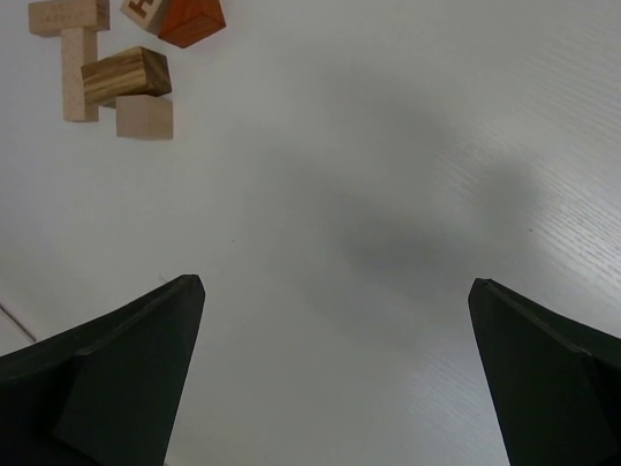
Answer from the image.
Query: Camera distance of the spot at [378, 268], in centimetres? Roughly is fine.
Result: 31
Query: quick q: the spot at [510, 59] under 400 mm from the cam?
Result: Yes
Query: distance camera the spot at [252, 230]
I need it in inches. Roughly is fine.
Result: 14
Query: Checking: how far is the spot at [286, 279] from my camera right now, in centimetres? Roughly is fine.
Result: 34
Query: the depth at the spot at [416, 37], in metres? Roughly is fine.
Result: 0.29
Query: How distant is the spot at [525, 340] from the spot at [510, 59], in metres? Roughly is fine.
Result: 0.22
